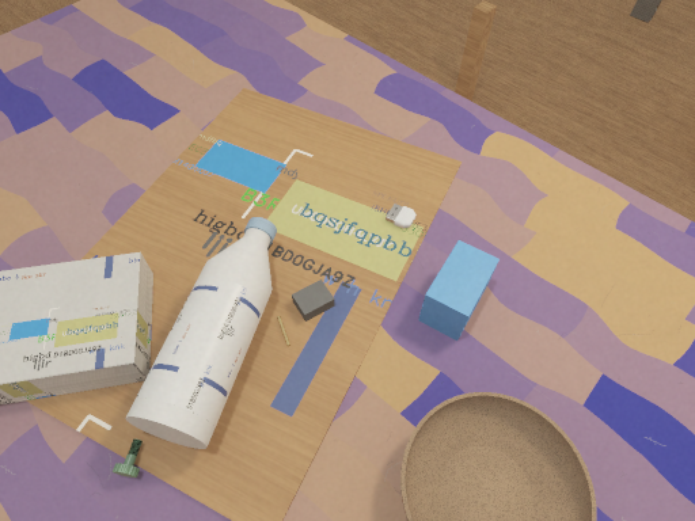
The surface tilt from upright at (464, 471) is 90°.
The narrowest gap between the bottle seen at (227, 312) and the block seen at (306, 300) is 2 cm.
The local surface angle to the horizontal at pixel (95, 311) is 0°.
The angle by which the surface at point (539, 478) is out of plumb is 63°.
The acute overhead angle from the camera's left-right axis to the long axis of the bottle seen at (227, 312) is 75°.
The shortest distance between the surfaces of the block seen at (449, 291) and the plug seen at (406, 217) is 6 cm.
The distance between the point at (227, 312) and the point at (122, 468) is 14 cm.
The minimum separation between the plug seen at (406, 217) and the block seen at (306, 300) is 11 cm.
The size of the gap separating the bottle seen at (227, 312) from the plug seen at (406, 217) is 12 cm.
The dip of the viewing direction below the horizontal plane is 56°.
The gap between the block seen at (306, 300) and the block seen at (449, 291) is 8 cm.
